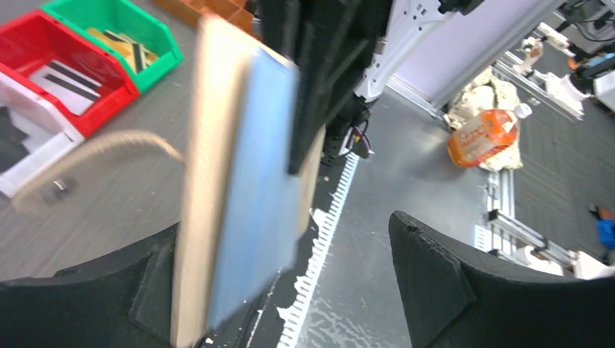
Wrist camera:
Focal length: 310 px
> Does the gap between the lens and pixel (91,280) exceed 5 cm? Write 1 for yes and 0 for no.
1
> what depth is pixel (593,17) at
I need it in cm. No need to be exact.
75 cm
> distance from camera to pixel (500,85), in cm? No need to be exact.
90 cm
> Find the real distance, not the image one, between pixel (395,230) and pixel (434,241). I need it in cm. No need to be exact.
4 cm
> Check whether the distance from the camera to pixel (395,230) exceeds 17 cm. Write 1 for yes and 0 for no.
0
> For this photo, is pixel (100,289) or pixel (263,264) closer to the camera?
pixel (100,289)
> How far away does pixel (434,241) sit from the point where this was shot, in cm? No need to be exact.
10 cm
